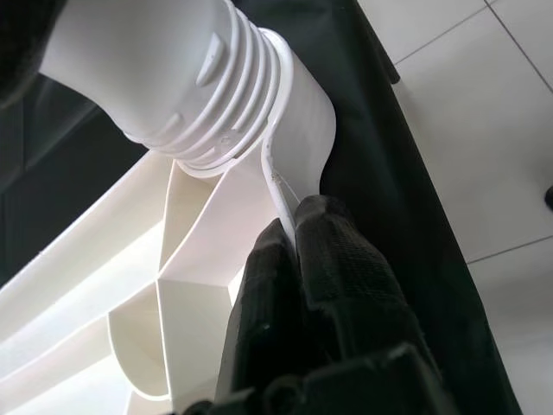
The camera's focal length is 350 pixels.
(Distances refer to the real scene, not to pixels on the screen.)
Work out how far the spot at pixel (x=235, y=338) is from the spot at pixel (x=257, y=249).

about 2.2 centimeters

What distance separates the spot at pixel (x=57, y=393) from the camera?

about 20.5 centimeters

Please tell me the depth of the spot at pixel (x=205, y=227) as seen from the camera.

about 12.4 centimeters

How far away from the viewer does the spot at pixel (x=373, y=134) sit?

about 13.5 centimeters

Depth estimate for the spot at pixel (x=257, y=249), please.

about 8.3 centimeters

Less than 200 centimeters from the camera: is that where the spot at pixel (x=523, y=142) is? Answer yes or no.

yes

